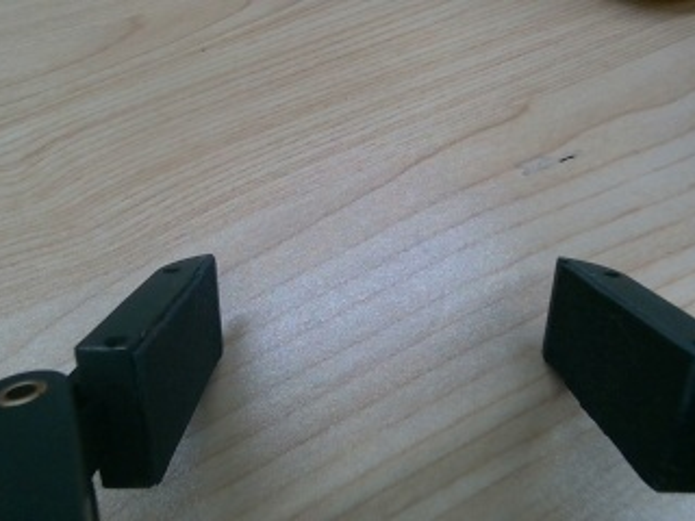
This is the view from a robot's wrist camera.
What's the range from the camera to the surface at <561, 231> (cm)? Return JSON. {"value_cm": 12.3}
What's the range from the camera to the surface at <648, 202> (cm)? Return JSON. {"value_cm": 12.7}
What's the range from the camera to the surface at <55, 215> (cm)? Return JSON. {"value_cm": 12.1}
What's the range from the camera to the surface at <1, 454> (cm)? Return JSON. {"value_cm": 4.9}
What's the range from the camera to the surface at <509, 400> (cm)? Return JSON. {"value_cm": 10.2}
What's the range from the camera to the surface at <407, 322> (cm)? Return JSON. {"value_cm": 11.0}
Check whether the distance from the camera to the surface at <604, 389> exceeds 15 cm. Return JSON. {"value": false}
